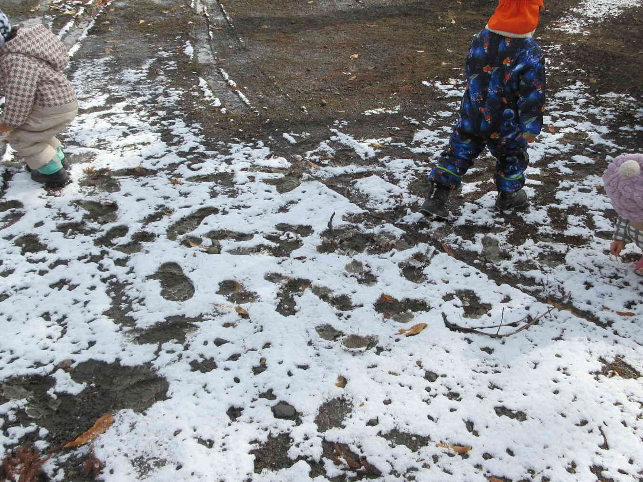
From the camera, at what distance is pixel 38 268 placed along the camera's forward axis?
111 inches

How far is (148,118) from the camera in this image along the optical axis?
4.23 metres

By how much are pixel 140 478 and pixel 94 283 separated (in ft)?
3.54

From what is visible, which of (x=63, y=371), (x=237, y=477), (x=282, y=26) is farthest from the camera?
(x=282, y=26)

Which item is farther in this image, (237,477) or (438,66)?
(438,66)

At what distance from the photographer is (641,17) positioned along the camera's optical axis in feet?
21.3

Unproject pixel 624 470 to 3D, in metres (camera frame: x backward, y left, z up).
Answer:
(-1.91, -1.00, -0.76)

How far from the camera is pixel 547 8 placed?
6796 mm

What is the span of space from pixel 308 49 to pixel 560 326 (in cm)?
400

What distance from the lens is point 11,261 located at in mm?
2877

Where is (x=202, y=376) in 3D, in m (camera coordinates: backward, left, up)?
(-2.30, 0.45, -0.51)

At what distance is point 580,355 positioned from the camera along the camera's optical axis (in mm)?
2319

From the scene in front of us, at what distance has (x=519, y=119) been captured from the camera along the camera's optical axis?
116 inches

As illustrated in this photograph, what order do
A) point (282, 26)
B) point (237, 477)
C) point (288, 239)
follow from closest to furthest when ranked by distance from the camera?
1. point (237, 477)
2. point (288, 239)
3. point (282, 26)

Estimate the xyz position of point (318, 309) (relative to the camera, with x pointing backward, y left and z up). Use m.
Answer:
(-2.61, 0.01, -0.30)

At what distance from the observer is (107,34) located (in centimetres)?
577

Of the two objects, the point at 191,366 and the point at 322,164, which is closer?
the point at 191,366

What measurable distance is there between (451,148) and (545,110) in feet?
5.70

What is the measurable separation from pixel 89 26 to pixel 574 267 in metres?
5.25

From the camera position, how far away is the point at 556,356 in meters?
2.32

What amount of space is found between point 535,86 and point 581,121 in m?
1.69

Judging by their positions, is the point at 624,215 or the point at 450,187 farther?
the point at 450,187

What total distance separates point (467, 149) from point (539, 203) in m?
0.59
